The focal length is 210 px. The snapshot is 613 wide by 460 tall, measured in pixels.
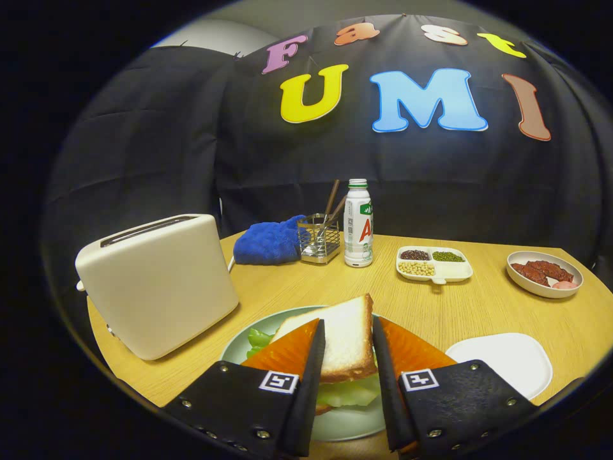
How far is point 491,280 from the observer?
27.9 centimetres

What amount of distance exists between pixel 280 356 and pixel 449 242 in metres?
0.610

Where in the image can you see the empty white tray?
(507, 361)

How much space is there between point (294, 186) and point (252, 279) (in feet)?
1.573

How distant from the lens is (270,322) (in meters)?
0.235

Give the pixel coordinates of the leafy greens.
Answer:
[345,390]

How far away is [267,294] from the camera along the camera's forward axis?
14.01 inches

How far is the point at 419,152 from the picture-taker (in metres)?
0.513

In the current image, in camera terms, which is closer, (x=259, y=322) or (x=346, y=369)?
(x=346, y=369)

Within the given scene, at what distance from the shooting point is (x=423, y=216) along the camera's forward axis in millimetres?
560

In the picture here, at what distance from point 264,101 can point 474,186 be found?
0.955 metres

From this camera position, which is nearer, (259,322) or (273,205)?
(259,322)

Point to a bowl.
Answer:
(544, 273)

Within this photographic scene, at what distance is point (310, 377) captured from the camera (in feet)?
0.233

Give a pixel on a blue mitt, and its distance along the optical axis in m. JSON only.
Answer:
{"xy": [268, 243], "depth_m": 0.479}

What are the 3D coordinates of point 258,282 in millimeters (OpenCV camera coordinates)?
(-99, 118, 402)

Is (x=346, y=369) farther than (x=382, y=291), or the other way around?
(x=382, y=291)

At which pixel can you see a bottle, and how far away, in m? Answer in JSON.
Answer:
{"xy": [358, 224], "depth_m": 0.409}

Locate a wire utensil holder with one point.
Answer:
(318,239)

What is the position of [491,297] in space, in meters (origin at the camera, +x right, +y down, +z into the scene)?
(0.304, 0.132, 0.231)

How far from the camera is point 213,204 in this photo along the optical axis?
1.084 meters

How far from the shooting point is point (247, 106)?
0.859 meters

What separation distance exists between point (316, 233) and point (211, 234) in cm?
25.5
